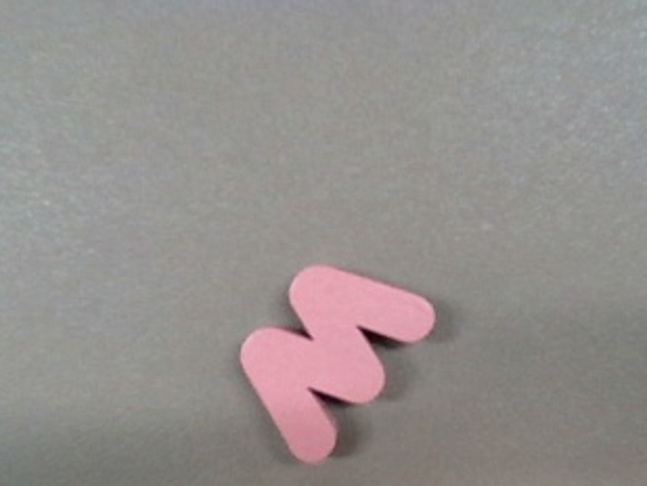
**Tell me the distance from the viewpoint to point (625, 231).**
roughly 14.7 cm

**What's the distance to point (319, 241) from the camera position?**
roughly 15.2 cm

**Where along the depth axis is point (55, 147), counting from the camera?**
roughly 15.8 cm

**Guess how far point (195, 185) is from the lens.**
roughly 15.5 cm

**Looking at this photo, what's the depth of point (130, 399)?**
roughly 15.5 cm

